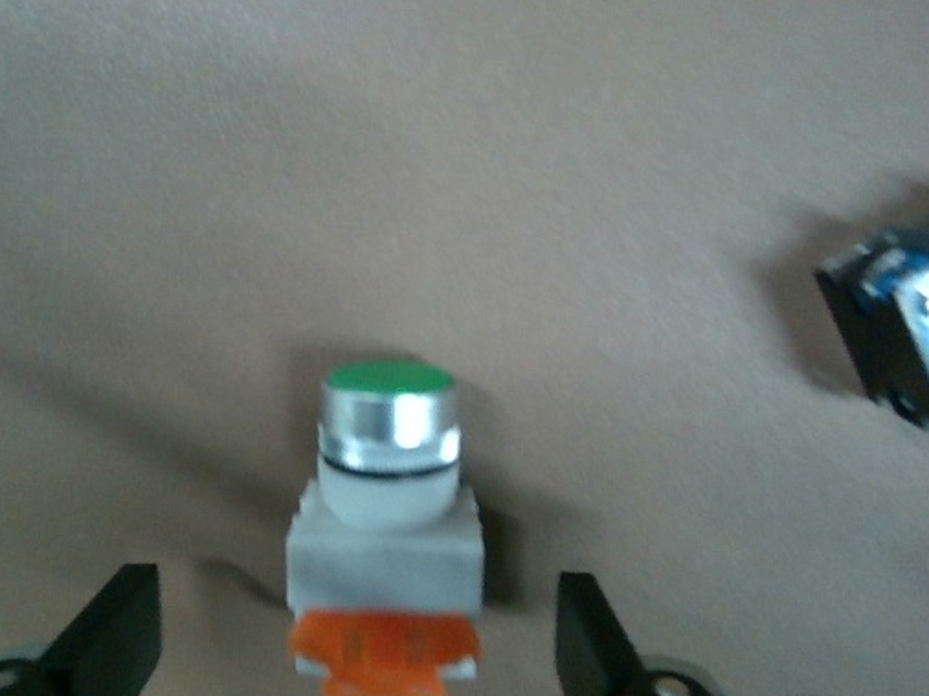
Operator: If the end effector wanted to touch the orange block near x=382, y=533, how should it shift along each of its own axes? Answer in a sentence.
Robot: Your fingertips get to the orange block near x=382, y=533 if you move the hand 0.7 centimeters right, 3.2 centimeters up and 3.4 centimeters back.
